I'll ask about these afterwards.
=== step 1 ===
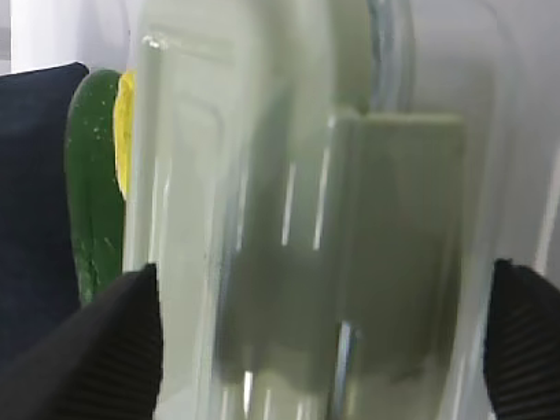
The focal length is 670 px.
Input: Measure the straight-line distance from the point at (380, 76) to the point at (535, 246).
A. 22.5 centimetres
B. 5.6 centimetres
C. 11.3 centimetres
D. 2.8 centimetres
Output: B
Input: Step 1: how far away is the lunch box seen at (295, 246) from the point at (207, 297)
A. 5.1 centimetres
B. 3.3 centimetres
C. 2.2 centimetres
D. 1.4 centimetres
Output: B
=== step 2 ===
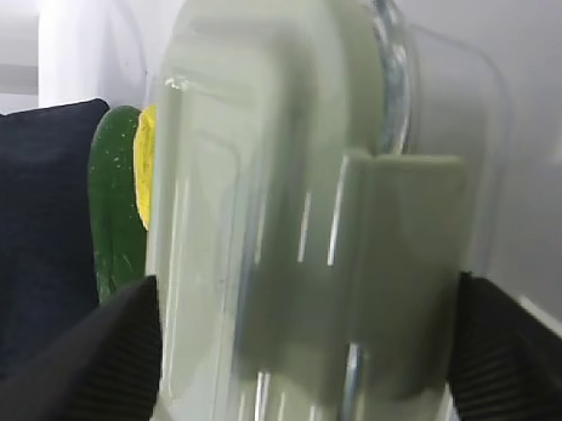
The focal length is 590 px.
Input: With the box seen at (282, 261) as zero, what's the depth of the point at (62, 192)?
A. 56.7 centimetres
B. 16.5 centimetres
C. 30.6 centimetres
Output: C
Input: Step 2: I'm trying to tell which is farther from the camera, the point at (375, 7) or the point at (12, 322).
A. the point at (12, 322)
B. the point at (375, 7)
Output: A
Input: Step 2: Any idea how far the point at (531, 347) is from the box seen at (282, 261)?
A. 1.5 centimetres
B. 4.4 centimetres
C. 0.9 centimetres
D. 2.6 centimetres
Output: B
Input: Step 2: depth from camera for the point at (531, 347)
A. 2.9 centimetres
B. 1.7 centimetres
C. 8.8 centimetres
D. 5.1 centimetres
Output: C
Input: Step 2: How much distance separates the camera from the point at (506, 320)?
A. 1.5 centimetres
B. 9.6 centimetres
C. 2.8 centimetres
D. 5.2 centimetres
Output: B
